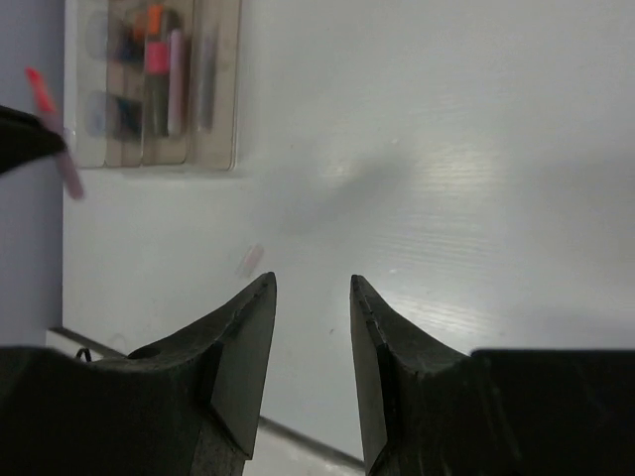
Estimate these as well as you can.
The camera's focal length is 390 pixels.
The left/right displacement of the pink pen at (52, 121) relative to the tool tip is 17.1 centimeters left.
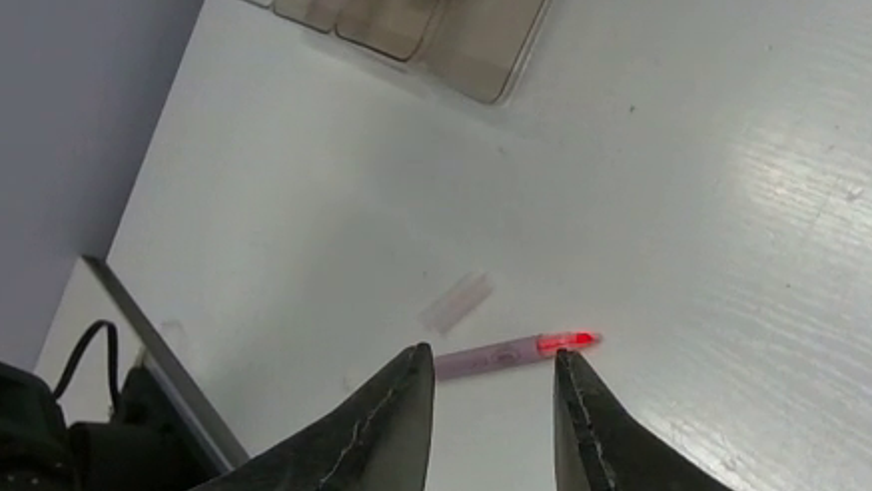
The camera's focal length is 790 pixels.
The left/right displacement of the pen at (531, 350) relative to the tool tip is 1.0 centimeters right.
